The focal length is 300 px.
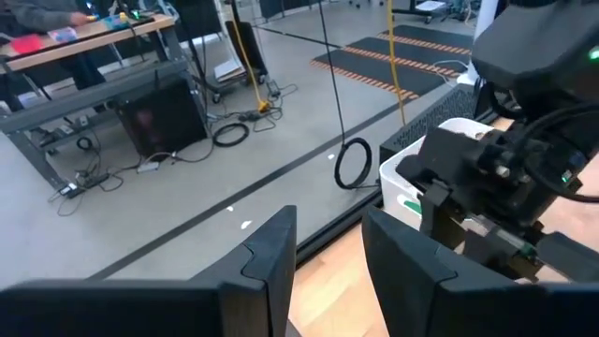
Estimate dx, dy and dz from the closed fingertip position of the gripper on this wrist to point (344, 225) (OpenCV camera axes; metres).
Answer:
(0.050, 0.056, 0.317)

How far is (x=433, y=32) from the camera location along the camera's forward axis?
11.525ft

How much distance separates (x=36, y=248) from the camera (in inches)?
66.84

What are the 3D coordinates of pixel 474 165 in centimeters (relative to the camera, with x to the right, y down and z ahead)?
(11.6, -0.4, 20.2)

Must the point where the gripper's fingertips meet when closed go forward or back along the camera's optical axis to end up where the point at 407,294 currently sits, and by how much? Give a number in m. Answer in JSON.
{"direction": "back", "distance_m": 0.037}

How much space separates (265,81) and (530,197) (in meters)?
2.987

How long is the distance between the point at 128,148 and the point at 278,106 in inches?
50.13

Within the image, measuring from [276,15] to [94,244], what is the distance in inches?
163.25

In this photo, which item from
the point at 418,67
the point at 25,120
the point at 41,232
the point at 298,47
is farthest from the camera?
the point at 298,47

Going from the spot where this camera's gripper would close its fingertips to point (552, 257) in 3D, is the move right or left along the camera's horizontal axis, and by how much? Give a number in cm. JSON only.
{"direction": "right", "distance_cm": 13.5}

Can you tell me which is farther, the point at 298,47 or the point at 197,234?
the point at 298,47

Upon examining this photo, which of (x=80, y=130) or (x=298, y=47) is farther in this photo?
(x=298, y=47)

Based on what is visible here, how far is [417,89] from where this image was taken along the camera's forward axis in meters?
2.514

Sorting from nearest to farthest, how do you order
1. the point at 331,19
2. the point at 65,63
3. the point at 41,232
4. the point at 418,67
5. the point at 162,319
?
the point at 162,319 → the point at 41,232 → the point at 65,63 → the point at 418,67 → the point at 331,19

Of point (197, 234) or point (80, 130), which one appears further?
point (80, 130)

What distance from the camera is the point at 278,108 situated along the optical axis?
2.617m

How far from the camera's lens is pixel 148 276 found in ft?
4.726

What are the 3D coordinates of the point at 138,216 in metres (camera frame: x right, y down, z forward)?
(-0.966, 0.268, 1.790)

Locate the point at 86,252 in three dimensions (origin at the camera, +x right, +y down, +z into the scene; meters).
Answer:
(-1.165, 0.437, 1.626)

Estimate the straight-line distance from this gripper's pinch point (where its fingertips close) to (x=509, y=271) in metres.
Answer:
0.170

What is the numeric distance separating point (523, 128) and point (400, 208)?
0.713ft

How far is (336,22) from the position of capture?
14.455 ft

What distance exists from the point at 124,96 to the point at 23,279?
4.002 feet

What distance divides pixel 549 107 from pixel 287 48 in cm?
396.1

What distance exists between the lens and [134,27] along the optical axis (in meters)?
2.012

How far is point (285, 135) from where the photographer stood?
225.2 centimetres

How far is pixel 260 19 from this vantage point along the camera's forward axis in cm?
446.4
